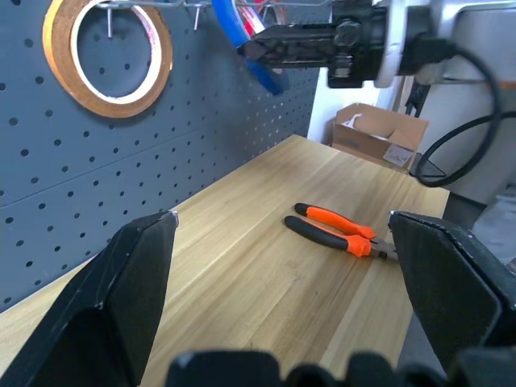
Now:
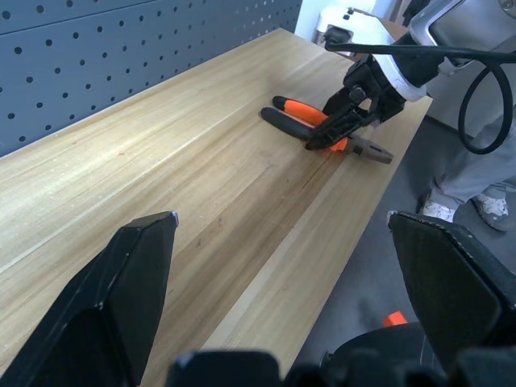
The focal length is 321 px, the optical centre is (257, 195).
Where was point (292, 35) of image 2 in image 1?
[305, 140]
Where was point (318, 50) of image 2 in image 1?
[332, 152]
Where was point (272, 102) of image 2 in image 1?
[294, 209]
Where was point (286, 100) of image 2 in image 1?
[307, 207]
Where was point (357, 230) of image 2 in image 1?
[395, 348]
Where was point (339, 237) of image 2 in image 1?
hidden
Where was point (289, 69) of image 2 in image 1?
[306, 174]
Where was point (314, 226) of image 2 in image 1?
[348, 346]
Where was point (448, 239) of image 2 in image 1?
on the gripper
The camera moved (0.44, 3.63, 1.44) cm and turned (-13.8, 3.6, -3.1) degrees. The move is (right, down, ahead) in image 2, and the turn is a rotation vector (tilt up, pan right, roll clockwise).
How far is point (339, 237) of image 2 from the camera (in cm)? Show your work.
Same point in image 1: hidden, so can't triangulate
Estimated depth ≈ 28.4 cm
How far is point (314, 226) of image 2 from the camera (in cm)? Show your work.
Same point in image 1: (348, 346)
Lens distortion: small
With the camera's turn undone = (348, 346) rotated by (13.8, -3.6, 3.1) degrees = (315, 262)
Shift in y = 262 - 226 = 36 px
Pixels from centre = 262 - 195 = 67 px
Depth = (focal length * move down - pixels from centre * move ahead) / shift = (321 * 3.63 - 67 * 1.44) / 36 = (1165.23 - 96.48) / 36 = 1068.75 / 36 = 29.7 cm
